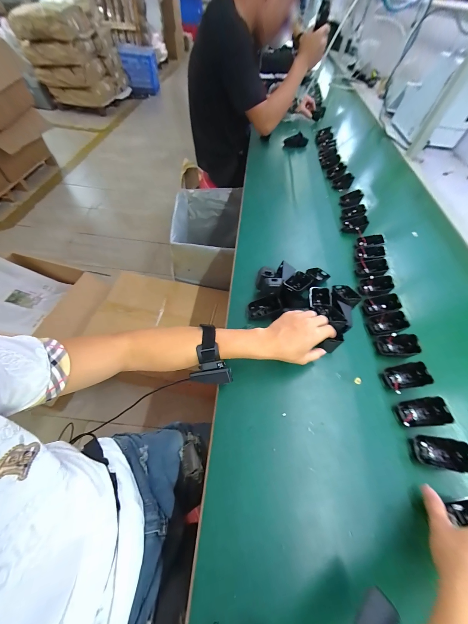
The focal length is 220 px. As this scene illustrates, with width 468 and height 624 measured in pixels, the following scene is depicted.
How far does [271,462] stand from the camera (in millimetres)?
347

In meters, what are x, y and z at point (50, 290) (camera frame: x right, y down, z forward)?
(-0.846, -0.101, 1.037)

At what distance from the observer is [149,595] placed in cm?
34.4

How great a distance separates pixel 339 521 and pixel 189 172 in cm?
169.6

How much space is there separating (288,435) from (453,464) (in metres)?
0.247

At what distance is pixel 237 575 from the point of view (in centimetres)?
28.1

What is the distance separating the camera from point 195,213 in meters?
1.080

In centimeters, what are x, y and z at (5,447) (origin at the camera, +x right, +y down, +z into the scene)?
(-23.2, 13.7, 22.8)

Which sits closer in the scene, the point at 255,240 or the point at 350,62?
the point at 255,240

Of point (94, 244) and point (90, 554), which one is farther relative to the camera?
point (94, 244)

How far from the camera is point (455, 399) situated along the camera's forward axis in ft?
2.406

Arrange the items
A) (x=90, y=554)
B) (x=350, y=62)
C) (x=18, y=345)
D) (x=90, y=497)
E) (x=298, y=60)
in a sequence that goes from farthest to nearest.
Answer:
(x=350, y=62) > (x=298, y=60) > (x=90, y=497) > (x=90, y=554) > (x=18, y=345)

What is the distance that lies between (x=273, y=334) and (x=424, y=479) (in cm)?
32.4

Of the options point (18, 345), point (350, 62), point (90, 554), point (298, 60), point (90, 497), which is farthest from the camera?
point (350, 62)

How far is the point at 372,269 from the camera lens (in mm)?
572

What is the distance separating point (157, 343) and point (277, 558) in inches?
12.85

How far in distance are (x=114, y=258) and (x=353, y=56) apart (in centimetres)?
241.4

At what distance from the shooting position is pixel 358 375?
0.431 metres

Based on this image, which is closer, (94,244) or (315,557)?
(315,557)

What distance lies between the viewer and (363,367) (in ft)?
1.454

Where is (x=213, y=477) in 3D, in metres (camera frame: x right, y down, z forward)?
(-0.031, 0.249, 0.338)

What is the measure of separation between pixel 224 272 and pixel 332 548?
74.6cm

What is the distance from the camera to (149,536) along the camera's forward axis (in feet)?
1.192
